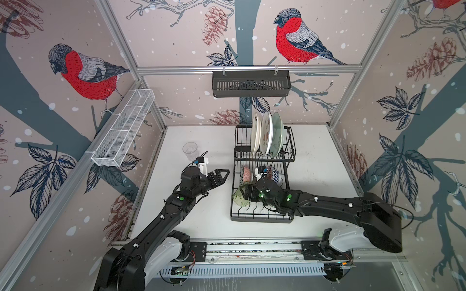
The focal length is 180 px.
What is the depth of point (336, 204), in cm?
49.9
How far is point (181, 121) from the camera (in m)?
1.248
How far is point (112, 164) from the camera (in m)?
0.653
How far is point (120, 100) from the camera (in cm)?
85.8
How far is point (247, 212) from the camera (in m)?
0.838
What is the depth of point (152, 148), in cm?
116.1
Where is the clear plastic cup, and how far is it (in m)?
(191, 149), 1.067 m
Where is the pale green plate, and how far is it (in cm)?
(278, 141), 70.6 cm
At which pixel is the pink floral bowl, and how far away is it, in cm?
(247, 172), 86.7 cm
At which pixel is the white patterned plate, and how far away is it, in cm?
(267, 142), 69.0 cm
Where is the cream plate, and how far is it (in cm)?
(255, 134), 69.4 cm
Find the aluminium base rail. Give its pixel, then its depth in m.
(256, 258), 0.733 m
